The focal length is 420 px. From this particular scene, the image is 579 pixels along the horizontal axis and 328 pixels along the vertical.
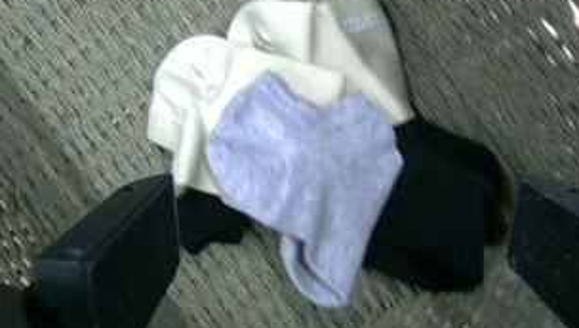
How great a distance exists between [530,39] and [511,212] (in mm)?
116

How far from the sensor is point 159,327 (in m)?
0.250

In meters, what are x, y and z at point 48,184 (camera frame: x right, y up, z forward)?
(-0.145, -0.012, 0.255)

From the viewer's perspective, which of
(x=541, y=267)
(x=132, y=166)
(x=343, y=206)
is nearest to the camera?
(x=541, y=267)

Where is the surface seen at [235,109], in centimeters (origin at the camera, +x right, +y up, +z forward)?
(-2.6, 2.7, 20.5)

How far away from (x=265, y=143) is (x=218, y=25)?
0.288 feet

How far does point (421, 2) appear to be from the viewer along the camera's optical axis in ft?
0.693

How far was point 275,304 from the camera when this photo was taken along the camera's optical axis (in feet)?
0.807

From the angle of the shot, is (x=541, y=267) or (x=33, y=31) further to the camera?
(x=33, y=31)

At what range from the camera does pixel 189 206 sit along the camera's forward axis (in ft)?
0.713

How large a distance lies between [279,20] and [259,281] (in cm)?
14.8

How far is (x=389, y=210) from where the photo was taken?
0.207 m

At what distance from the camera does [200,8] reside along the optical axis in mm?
248

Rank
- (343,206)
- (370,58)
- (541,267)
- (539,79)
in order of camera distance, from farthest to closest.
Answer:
1. (370,58)
2. (343,206)
3. (539,79)
4. (541,267)

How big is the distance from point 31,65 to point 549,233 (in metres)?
0.280

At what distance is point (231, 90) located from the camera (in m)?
0.215

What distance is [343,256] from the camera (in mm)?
189

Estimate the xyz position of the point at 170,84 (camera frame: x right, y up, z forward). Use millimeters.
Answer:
(-66, 44, 233)

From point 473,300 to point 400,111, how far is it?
0.101m

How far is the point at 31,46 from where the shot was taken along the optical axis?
0.255m

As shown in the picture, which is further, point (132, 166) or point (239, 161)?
point (132, 166)

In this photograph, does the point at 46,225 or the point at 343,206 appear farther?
the point at 46,225

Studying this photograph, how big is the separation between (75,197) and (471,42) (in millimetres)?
236
